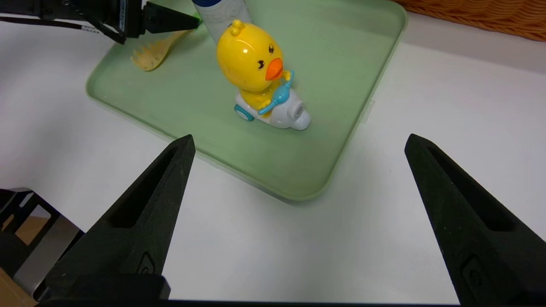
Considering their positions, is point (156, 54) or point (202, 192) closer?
point (202, 192)

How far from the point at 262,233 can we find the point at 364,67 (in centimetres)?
21.6

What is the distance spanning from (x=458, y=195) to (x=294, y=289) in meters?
0.207

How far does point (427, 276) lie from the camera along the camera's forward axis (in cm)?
23.2

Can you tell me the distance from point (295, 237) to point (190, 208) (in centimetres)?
12.1

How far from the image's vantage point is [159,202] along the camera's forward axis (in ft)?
0.280

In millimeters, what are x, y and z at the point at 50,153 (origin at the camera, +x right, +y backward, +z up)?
(-313, -382, 3)

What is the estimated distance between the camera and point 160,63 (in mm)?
393

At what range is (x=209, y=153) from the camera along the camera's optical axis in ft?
1.055

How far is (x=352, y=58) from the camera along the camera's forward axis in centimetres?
32.5

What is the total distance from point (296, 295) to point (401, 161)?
16.1 centimetres

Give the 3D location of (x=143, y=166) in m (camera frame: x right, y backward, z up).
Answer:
(-0.161, -0.338, -0.014)

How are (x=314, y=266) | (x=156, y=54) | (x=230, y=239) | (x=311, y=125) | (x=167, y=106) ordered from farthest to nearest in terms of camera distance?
(x=156, y=54) > (x=167, y=106) > (x=311, y=125) > (x=230, y=239) > (x=314, y=266)

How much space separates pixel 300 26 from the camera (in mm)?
359

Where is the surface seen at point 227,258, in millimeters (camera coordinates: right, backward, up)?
(-47, -275, -103)

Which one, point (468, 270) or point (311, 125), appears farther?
point (311, 125)

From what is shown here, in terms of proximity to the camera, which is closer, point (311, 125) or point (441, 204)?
point (441, 204)

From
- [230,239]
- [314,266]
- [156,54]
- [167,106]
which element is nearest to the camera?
[314,266]

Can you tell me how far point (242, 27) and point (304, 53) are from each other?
5.52 inches

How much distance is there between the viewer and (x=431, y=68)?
0.301m

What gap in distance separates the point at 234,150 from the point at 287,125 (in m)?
0.069

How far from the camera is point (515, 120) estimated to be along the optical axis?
0.860ft

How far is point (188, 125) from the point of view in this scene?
1.122ft
